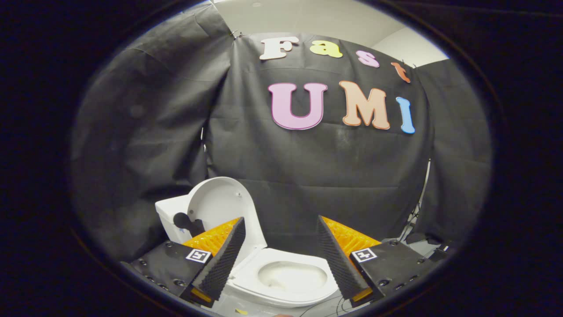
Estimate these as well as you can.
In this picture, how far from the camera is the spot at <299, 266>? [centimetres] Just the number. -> 39.1
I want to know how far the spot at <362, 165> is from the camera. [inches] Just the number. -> 27.3
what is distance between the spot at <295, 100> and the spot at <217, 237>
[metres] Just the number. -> 0.749
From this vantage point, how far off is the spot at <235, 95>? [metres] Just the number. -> 0.700
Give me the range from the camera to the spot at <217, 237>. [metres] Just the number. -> 0.096
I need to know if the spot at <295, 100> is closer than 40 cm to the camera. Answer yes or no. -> No.
